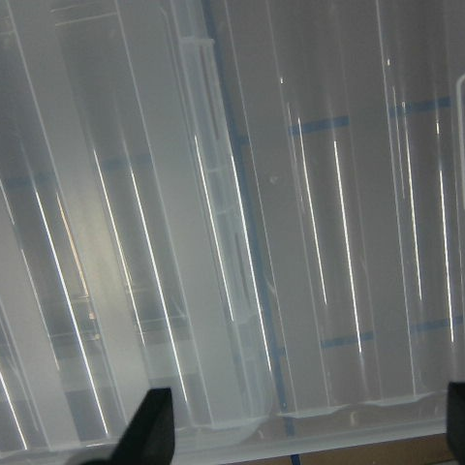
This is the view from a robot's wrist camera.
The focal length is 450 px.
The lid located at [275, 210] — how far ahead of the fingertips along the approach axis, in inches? 5.3 inches
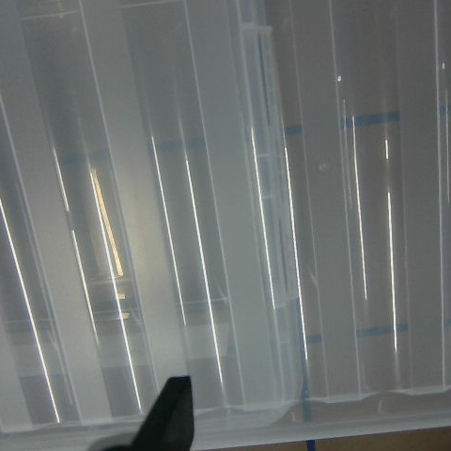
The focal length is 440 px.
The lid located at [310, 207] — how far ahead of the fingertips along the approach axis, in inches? 5.3 inches
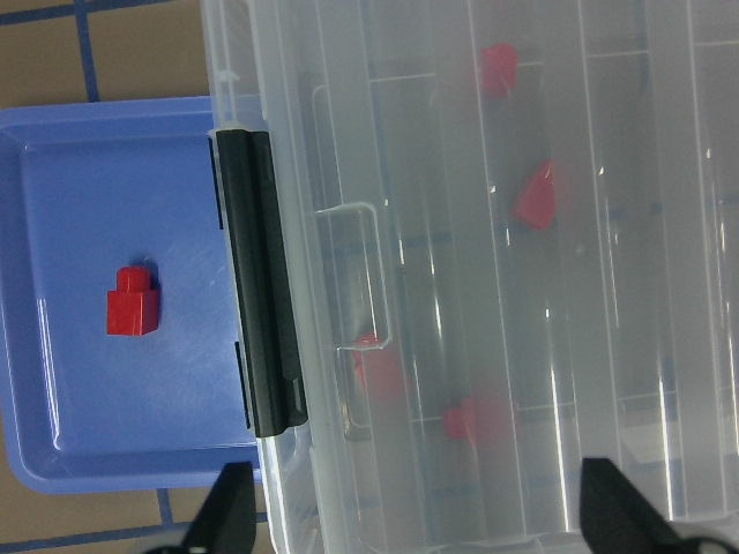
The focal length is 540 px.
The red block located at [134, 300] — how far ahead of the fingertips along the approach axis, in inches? 11.4 inches
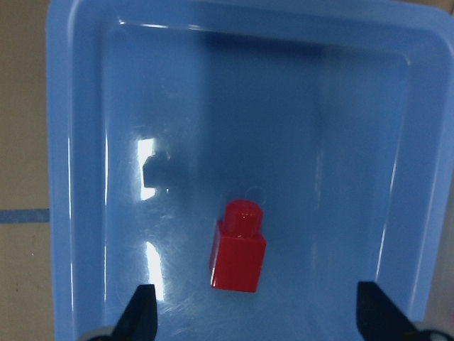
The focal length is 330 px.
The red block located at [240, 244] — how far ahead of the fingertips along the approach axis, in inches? 2.3 inches
